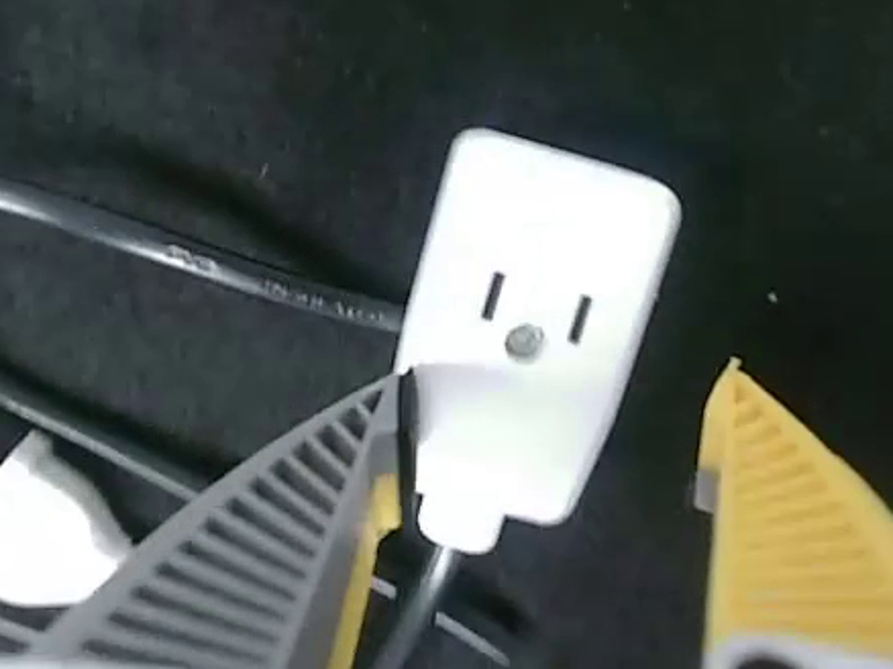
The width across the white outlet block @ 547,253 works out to 1.2 inches.
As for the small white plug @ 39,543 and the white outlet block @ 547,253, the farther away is the small white plug.
